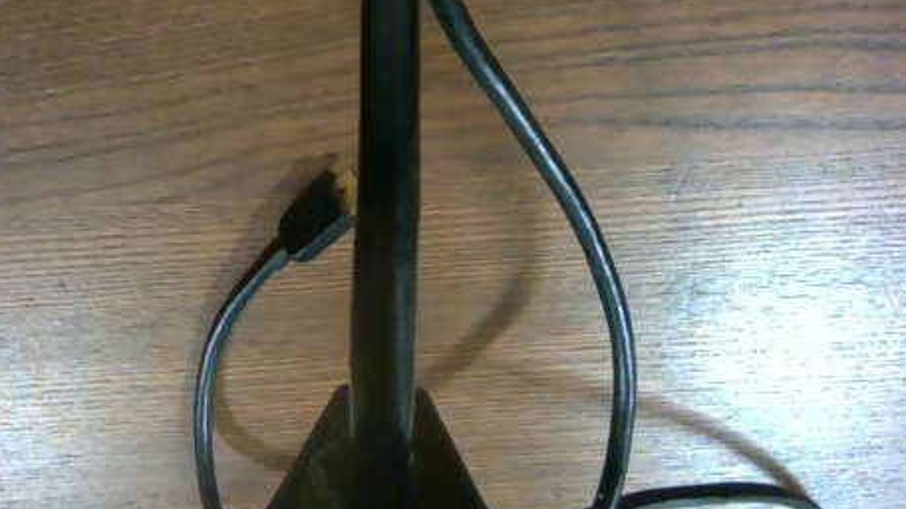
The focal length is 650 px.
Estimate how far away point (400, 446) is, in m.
0.07
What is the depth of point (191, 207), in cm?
18.4
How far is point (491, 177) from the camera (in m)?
0.18
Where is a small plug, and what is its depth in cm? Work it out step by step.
Location: (318, 217)
Edges: (302, 193), (340, 236)
Apparent span = √((340 − 302)² + (236 − 193)²) = 57 px
True span ≈ 1.6 cm
Distance = focal length × true span ÷ apparent span = 650 × 1.6 ÷ 57 = 18.2 cm
